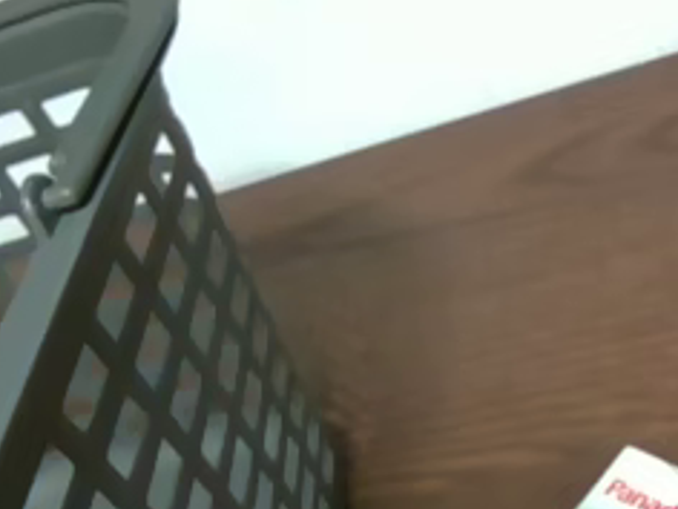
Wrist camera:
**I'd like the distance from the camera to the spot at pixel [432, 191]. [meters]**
0.683 m.

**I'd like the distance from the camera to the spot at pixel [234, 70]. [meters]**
0.730 m.

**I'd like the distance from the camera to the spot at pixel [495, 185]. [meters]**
0.658 m.

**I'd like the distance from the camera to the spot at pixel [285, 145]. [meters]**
0.770 m.

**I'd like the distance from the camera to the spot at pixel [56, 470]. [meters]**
0.265 m.

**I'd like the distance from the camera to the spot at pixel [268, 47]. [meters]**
0.718 m.

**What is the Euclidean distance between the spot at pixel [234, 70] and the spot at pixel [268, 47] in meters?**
0.033 m.

